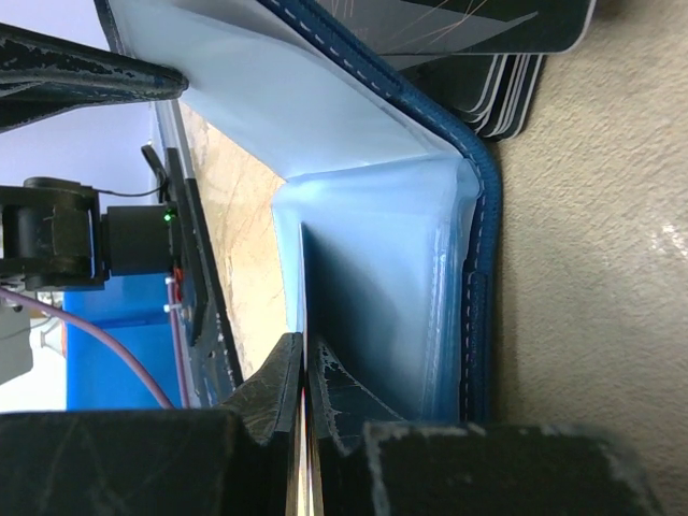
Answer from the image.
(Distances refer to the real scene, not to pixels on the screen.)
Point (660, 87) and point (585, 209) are 1.9 centimetres apart.
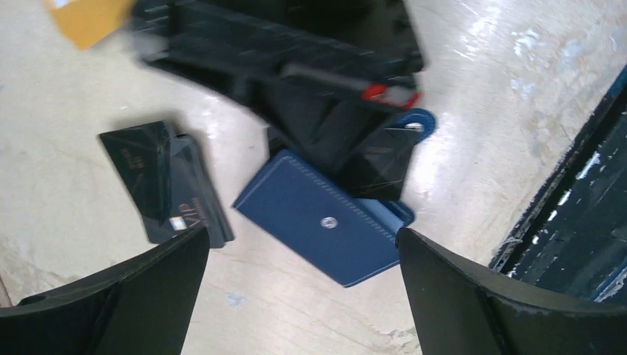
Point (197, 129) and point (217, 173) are 3.3 centimetres apart.
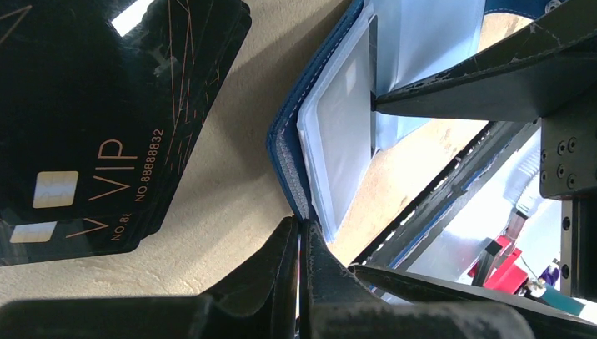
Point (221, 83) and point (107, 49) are 3.7 centimetres apart.
